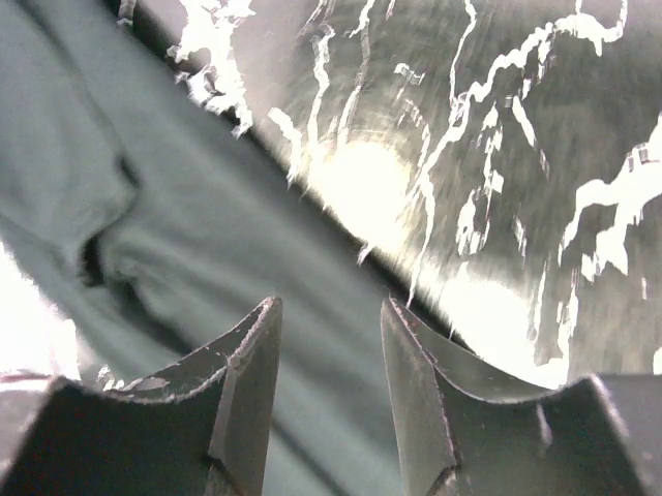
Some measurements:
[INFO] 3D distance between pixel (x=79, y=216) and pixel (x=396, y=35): 271 millimeters.
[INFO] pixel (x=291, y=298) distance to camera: 238 millimeters.
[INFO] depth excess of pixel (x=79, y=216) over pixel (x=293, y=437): 46 millimeters.
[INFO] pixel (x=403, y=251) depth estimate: 200 millimeters.
